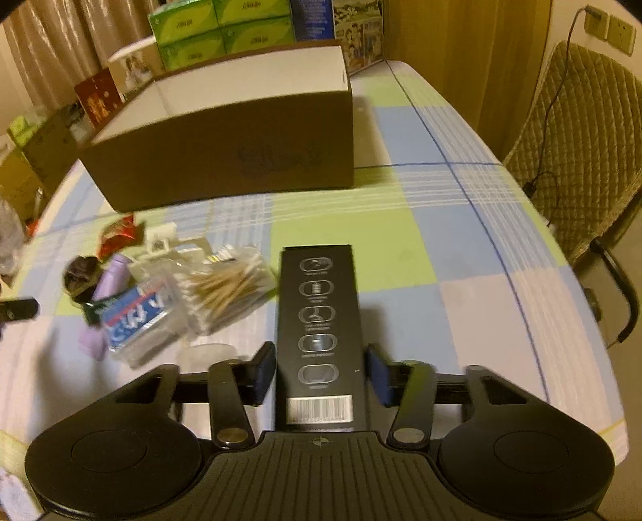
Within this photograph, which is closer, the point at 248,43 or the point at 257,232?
the point at 257,232

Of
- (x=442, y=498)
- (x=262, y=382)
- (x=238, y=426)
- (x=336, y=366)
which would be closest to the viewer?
(x=442, y=498)

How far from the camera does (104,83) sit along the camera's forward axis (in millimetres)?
418

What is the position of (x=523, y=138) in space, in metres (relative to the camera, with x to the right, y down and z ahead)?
(0.601, -0.412, 0.668)

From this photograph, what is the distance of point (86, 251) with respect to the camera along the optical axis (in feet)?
1.050

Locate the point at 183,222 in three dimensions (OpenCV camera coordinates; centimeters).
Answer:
(-16.2, -6.5, 32.5)

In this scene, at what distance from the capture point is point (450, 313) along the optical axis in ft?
0.750

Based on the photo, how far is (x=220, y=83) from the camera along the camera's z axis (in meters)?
0.414

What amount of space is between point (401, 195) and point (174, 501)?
0.325 metres

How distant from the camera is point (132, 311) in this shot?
22.2 centimetres

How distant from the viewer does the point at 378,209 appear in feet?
0.993

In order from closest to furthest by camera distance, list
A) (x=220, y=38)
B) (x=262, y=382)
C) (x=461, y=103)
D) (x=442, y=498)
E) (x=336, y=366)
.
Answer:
(x=442, y=498), (x=262, y=382), (x=336, y=366), (x=220, y=38), (x=461, y=103)

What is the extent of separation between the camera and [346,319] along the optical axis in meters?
0.147

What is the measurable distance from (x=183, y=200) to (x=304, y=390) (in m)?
0.305

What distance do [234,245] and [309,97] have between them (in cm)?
16.2

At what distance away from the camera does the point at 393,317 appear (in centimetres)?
23.3

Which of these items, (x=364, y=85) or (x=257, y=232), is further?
(x=364, y=85)

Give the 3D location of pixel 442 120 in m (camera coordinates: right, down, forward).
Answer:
(0.193, -0.249, 0.401)

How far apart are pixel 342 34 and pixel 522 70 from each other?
0.587 meters

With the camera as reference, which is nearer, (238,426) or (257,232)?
(238,426)

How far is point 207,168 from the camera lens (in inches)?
11.80

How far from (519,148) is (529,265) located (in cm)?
71.0

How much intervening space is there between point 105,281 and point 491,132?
3.408ft
